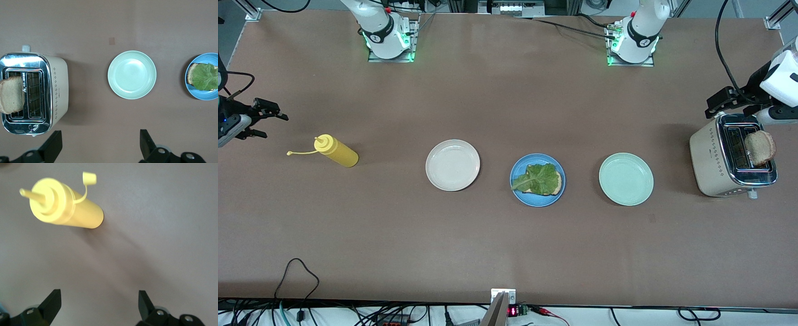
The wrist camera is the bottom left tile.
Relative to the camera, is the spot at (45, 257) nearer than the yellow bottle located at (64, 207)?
no

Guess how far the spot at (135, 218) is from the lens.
31.2 cm

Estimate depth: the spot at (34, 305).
41.2 cm

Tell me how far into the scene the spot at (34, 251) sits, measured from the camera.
39.7 cm

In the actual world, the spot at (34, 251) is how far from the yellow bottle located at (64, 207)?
28.3 cm

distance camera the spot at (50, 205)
17.3 cm

